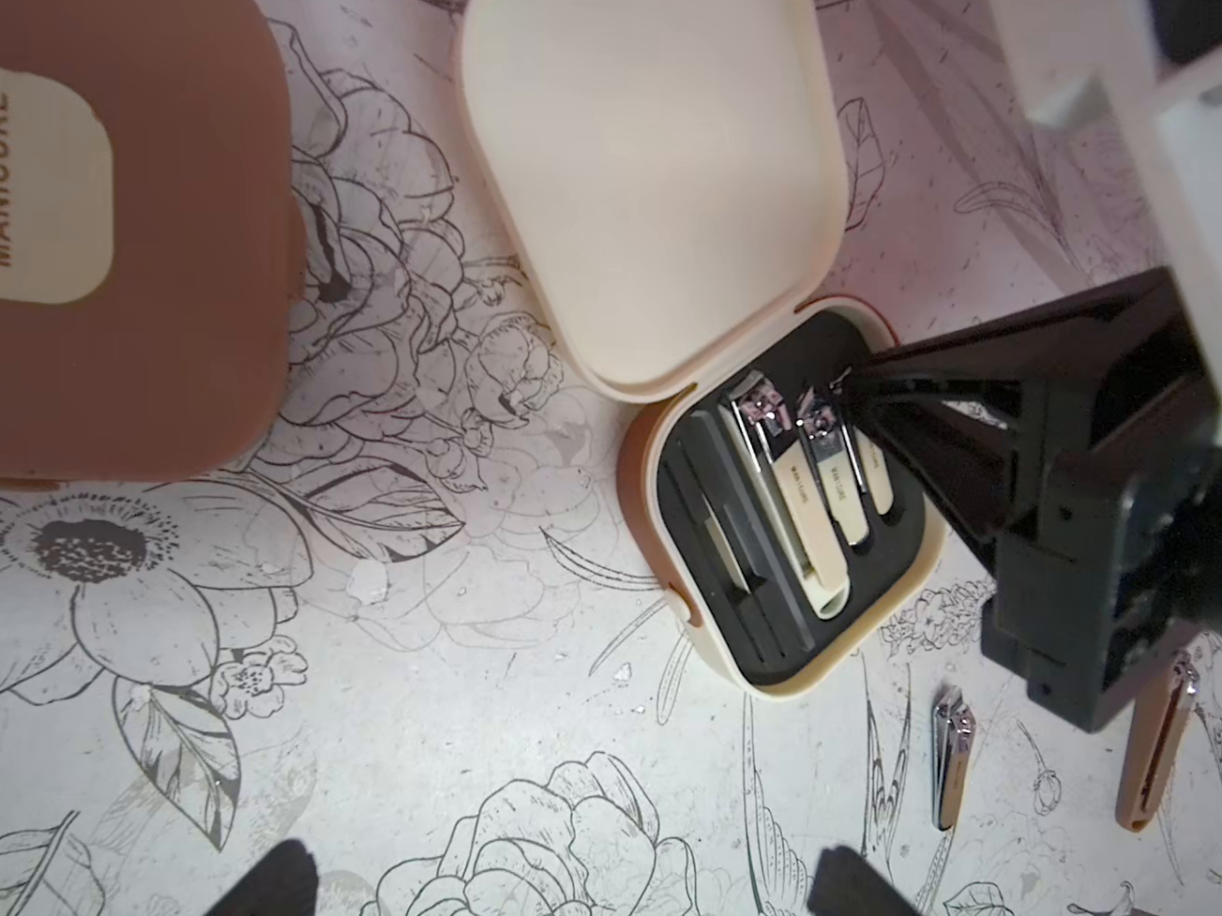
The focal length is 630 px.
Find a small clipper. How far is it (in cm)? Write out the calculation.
Pixel: (952, 719)
Edges: (954, 687), (954, 824)
Size in the image = 824 - 687 = 137 px
Real size ≈ 5.7 cm
Depth = focal length × real size / size in the image = 630 × 5.7 / 137 = 26.2 cm
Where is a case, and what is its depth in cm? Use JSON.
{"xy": [645, 86], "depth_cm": 19.2}
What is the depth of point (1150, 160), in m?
0.104
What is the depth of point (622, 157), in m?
0.192
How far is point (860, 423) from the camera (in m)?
0.211
